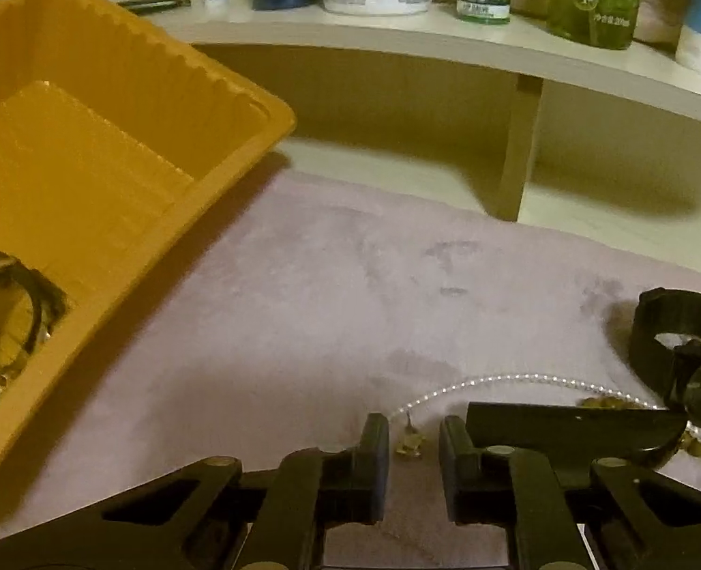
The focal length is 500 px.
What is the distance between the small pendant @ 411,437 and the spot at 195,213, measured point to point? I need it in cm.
approx. 12.3 cm

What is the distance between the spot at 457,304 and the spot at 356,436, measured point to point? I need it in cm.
approx. 7.6 cm

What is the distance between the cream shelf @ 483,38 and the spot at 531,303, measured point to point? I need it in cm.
approx. 12.4 cm

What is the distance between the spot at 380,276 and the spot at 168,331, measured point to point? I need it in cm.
approx. 9.6 cm

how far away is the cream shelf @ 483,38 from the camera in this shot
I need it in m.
approx. 0.210 m

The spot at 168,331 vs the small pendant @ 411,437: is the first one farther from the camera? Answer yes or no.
yes

